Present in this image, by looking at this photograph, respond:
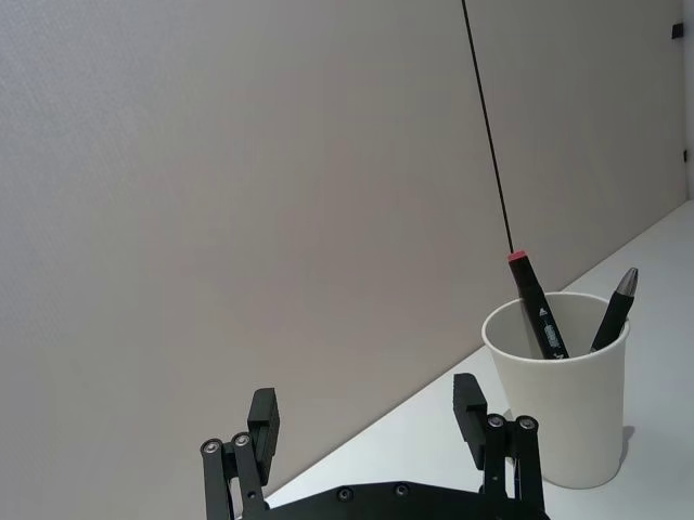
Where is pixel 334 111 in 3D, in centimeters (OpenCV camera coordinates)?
(-1.2, -11.7, 35.0)

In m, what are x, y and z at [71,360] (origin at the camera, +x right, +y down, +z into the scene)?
(-0.175, 0.068, 0.267)

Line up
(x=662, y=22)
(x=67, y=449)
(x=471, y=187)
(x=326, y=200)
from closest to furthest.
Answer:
1. (x=67, y=449)
2. (x=326, y=200)
3. (x=471, y=187)
4. (x=662, y=22)

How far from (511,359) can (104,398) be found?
0.856 ft

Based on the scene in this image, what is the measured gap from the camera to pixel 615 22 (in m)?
0.524

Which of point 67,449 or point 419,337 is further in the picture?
point 419,337

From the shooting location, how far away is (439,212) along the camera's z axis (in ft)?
1.385

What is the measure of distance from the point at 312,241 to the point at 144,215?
0.127 metres

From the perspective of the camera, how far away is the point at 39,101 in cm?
24.7

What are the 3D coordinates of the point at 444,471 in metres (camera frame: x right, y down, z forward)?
(0.074, 0.170, 0.329)

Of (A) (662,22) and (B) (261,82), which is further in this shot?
(A) (662,22)

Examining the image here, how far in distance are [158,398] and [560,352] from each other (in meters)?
0.280

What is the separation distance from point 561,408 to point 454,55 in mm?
326

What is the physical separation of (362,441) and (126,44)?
1.164ft

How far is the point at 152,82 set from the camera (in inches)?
10.94

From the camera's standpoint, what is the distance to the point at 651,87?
0.582 meters

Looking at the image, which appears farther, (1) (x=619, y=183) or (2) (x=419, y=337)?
(1) (x=619, y=183)

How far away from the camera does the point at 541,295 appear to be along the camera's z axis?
301mm

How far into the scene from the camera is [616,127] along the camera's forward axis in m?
0.558

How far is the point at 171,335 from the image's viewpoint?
29.9 centimetres

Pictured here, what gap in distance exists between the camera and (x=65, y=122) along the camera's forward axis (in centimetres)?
25.5

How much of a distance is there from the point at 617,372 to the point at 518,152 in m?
0.292

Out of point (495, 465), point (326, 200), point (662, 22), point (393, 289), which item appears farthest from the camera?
point (662, 22)
